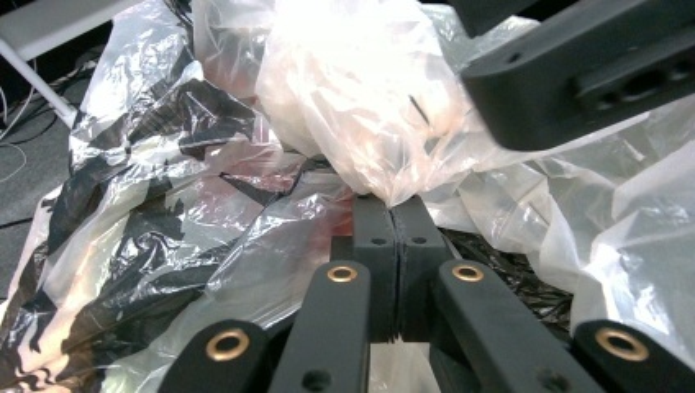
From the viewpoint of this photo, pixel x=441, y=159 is 0.105 m away.
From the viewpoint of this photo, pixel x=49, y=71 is 1.542 m away.
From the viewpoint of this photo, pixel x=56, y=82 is 1.561 m away.
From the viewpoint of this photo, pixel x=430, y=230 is 0.087 m away.
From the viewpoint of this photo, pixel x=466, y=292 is 0.066 m away.
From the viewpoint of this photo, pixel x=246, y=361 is 0.053 m away.
